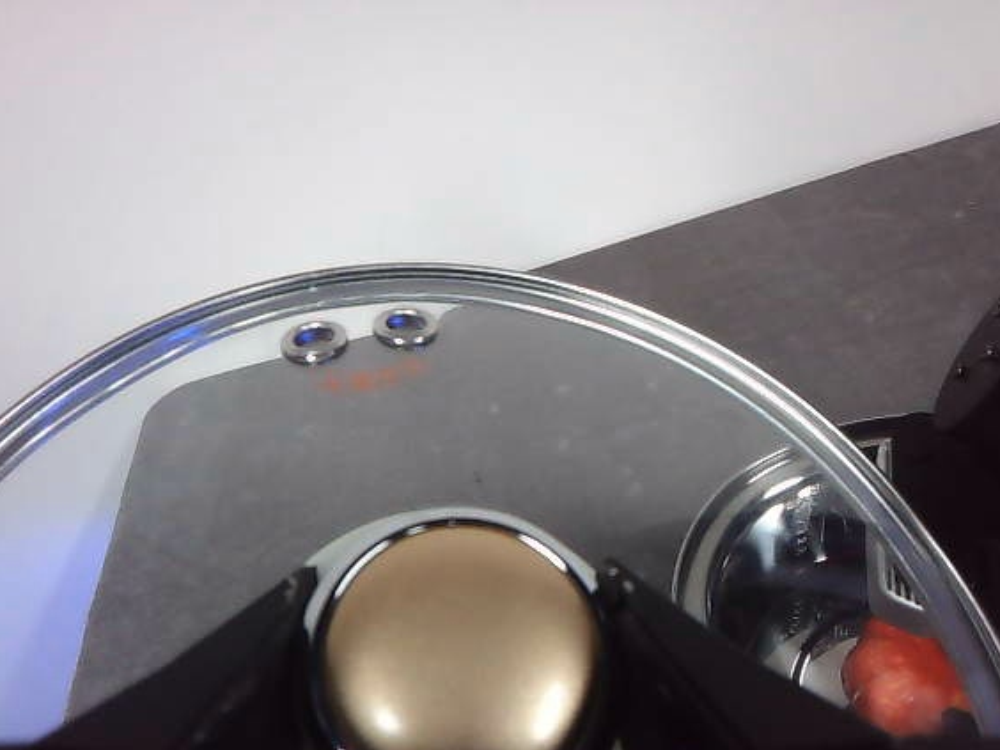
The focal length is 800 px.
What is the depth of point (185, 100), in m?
0.736
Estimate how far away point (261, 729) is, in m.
0.100
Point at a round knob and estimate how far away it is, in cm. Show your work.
Pixel: (458, 672)
Endpoints: (321, 668), (598, 668)
Apparent size = 598 - 321 = 277 px
Physical size ≈ 3.6 cm
Depth = focal length * physical size / apparent size = 800 * 3.6 / 277 = 10.4 cm
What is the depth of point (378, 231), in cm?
84.2
